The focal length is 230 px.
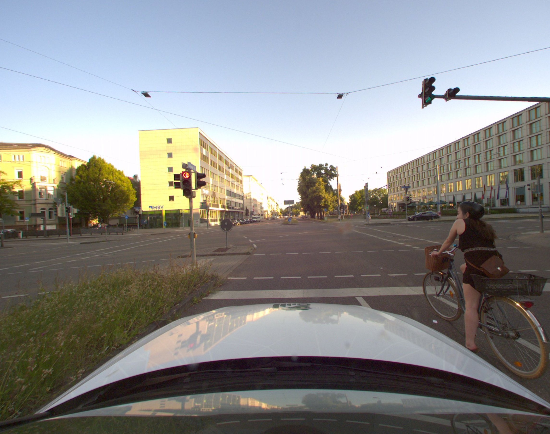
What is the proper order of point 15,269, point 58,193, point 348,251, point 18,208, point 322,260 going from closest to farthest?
point 322,260
point 348,251
point 15,269
point 18,208
point 58,193

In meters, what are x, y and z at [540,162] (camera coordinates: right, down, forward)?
(56.20, -11.34, 45.68)

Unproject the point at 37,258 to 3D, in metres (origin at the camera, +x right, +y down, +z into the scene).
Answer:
(-12.82, 2.25, 13.45)

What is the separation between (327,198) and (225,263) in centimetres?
5074

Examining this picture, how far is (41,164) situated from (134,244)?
47.4 m

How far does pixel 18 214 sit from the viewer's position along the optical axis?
45.0 meters

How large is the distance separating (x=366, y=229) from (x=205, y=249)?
584 inches

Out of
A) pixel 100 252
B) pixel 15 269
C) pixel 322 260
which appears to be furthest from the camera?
pixel 100 252

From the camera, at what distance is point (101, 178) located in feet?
160

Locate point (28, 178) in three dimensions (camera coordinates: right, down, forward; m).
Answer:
(-46.37, -7.16, 46.79)

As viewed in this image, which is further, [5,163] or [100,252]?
[5,163]

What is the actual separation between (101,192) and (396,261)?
5527 centimetres

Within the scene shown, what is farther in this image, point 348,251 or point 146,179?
point 146,179

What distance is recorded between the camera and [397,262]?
726 cm

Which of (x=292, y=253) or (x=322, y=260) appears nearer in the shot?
(x=322, y=260)

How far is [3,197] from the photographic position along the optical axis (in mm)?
42879

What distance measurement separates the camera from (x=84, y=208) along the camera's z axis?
4727 centimetres

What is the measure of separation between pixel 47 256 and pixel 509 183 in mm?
72259

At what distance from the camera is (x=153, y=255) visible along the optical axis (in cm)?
1166

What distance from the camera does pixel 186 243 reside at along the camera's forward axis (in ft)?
53.8

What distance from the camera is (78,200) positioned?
44863mm

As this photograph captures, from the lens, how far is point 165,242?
720 inches

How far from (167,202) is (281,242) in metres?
48.4
